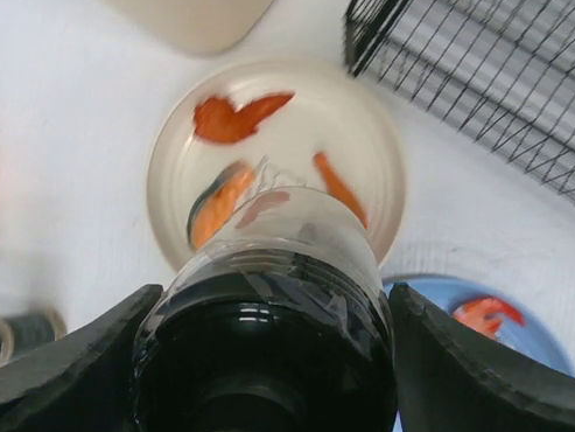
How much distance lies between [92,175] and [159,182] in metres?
0.064

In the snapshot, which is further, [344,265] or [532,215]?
[532,215]

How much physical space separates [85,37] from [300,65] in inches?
7.51

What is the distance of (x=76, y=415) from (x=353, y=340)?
4.9 centimetres

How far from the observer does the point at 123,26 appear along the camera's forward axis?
16.82 inches

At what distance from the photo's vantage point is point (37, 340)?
0.374 metres

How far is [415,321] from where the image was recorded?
0.114m

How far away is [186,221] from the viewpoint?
1.321ft

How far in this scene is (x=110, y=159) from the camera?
42.0 centimetres

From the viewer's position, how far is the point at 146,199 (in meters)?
0.389

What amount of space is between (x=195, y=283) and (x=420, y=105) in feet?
1.076

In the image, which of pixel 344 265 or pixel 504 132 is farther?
pixel 504 132

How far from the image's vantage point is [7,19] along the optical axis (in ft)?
1.452

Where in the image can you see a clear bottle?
[280,242]

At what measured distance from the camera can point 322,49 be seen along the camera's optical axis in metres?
0.401

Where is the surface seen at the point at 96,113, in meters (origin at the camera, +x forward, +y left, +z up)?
(0.425, 0.162, 0.086)

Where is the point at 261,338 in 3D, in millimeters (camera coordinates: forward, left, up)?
(91, 5, -22)

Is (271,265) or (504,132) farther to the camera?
(504,132)
